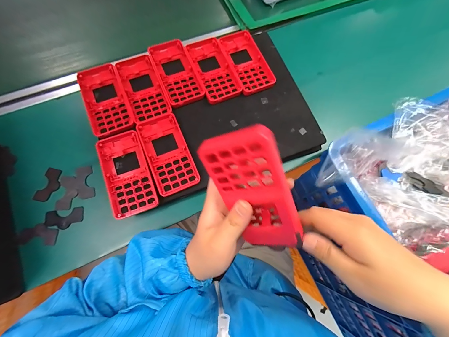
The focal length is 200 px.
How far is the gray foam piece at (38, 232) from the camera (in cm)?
30.3
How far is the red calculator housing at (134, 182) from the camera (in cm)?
29.5
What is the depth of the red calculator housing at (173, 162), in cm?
30.8
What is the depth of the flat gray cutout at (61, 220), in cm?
31.5
